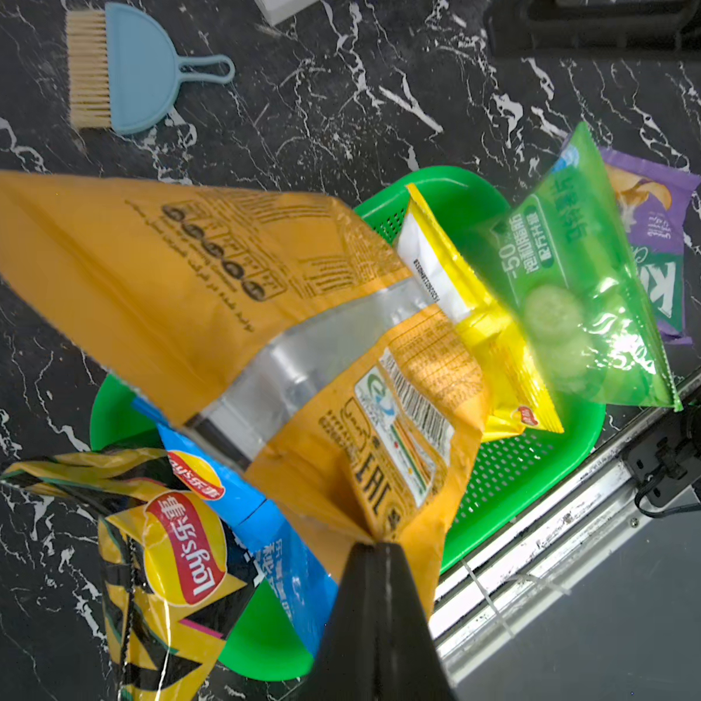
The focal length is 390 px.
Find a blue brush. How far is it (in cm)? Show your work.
Position in the image: (129, 71)
Opposite edges: (69, 70), (232, 64)
Span in pixels = √((232 − 69)² + (70 − 64)²) = 163 px
Real span ≈ 15.5 cm
Depth = focal length × real span ÷ span in pixels = 390 × 15.5 ÷ 163 = 37.1 cm
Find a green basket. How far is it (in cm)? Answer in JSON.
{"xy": [522, 465], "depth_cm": 33.3}
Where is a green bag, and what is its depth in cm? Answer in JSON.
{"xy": [557, 266], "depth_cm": 24.6}
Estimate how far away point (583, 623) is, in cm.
42.0
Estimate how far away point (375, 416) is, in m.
0.099
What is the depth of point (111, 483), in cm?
21.0
